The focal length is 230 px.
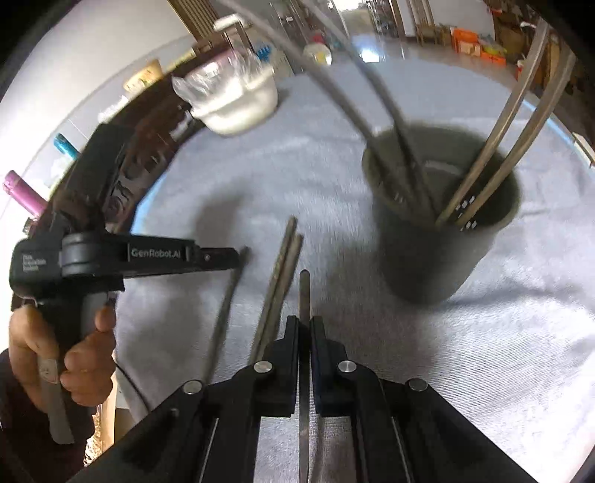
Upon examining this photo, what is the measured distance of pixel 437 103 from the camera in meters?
0.25

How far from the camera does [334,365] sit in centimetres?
8.2

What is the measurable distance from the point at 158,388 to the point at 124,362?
0.286ft

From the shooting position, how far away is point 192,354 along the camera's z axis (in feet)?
0.64

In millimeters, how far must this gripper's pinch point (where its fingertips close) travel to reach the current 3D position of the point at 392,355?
69

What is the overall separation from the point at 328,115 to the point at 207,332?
13.51 inches

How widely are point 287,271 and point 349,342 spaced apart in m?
0.08

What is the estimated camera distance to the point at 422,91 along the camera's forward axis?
0.28 meters

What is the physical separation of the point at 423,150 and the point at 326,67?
59.3cm

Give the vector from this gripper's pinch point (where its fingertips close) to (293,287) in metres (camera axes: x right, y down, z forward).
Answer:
(-0.008, -0.016, 0.062)

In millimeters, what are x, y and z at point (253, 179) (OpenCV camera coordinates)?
(-62, -109, 283)

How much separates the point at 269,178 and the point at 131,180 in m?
0.37

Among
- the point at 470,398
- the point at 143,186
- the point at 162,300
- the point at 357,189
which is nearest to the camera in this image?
the point at 470,398

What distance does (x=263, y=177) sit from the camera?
278mm

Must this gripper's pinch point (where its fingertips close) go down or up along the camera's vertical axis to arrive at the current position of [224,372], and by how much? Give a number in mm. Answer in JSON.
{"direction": "down", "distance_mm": 59}

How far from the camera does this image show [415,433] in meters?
0.05

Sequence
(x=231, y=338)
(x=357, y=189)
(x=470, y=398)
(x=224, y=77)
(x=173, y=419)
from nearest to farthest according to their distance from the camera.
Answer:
(x=173, y=419) → (x=470, y=398) → (x=231, y=338) → (x=357, y=189) → (x=224, y=77)

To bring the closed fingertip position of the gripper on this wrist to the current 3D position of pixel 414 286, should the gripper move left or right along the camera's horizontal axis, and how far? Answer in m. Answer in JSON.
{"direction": "right", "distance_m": 0.069}

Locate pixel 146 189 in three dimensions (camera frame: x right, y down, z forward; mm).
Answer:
(-355, -167, 421)

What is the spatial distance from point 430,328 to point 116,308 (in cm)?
40.8

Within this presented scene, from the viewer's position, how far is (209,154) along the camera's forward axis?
379 millimetres

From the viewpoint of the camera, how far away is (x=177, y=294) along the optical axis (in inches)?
9.29

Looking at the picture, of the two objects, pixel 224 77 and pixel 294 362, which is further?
pixel 224 77

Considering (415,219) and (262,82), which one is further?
(262,82)

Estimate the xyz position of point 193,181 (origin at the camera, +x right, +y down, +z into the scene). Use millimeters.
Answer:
(-186, -140, 348)

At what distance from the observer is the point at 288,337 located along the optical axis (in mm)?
99
